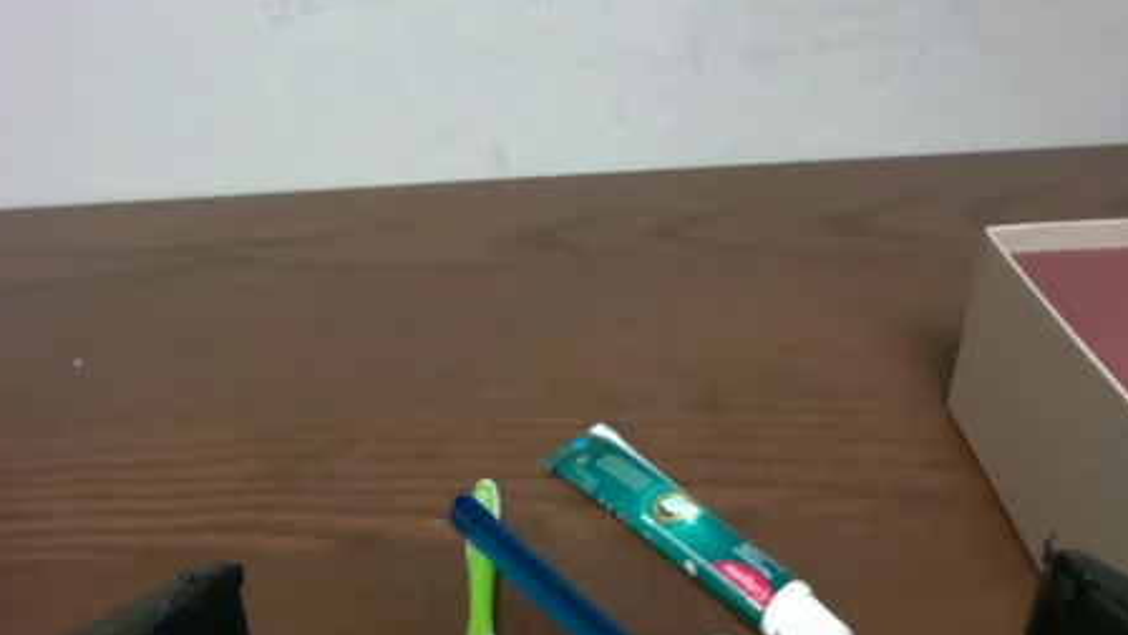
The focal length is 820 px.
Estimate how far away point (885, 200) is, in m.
0.559
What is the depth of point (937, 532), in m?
0.312
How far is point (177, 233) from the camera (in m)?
0.561
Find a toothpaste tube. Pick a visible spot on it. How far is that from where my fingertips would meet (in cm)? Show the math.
Where the fingertips would meet: at (615, 598), depth ≈ 9.5 cm
Toothpaste tube: at (603, 467), depth ≈ 32.9 cm
Ahead = object depth − fingertip depth = 32.9 − 9.5 = 23.4 cm
Right of the fingertips ≈ -0.7 cm
Down from the fingertips ≈ 3.0 cm
Straight-line distance = √(ahead² + right² + down²) = √(23.4² + (-0.7)² + 3.0²) = 23.6 cm
